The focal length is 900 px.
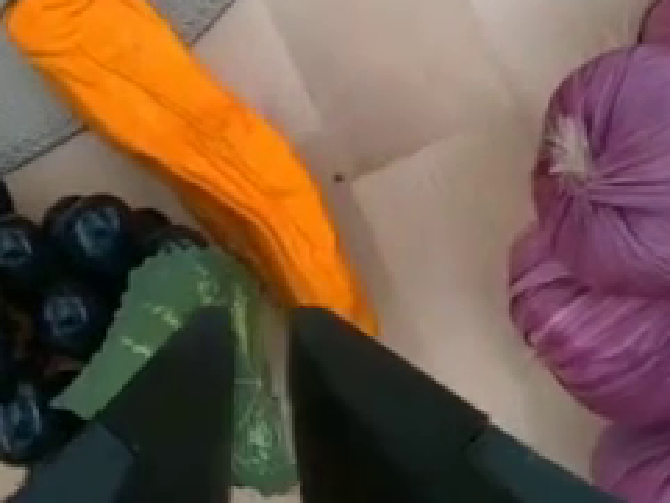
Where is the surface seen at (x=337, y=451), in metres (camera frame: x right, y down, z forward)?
(0.000, 0.018, 0.085)

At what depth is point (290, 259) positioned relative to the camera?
0.217 metres

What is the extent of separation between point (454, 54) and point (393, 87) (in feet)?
0.058

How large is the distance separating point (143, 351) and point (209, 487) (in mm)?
129

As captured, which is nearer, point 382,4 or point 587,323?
point 587,323

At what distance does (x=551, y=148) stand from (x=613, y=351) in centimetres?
4.8

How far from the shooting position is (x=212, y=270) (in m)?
0.202

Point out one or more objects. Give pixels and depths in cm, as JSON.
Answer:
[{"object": "orange pepper", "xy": [173, 132], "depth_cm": 20.8}]

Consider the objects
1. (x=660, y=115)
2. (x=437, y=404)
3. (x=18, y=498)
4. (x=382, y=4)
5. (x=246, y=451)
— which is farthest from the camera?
(x=382, y=4)

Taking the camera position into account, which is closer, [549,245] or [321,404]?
[321,404]

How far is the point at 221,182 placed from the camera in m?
0.213

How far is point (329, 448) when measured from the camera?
0.290 feet

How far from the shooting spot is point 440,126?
0.781ft

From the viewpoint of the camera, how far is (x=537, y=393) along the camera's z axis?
9.73 inches

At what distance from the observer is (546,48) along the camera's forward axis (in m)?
0.238

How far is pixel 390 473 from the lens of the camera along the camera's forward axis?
0.071 m

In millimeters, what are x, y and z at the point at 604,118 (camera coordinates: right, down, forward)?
(47, -24, 168)

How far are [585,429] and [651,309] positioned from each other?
0.065 metres
